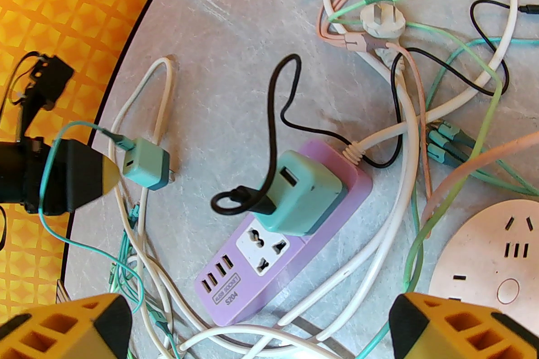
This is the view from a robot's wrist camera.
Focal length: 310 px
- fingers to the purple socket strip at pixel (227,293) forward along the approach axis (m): 0.08
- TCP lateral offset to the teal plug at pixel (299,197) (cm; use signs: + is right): +2
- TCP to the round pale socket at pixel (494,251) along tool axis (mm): 20
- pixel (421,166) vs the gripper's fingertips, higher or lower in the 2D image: higher
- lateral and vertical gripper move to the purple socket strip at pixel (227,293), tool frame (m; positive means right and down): [-0.02, +0.10]
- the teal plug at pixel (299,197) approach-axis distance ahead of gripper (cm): 6
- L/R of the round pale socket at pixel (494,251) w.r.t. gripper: right
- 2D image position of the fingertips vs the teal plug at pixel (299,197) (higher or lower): lower
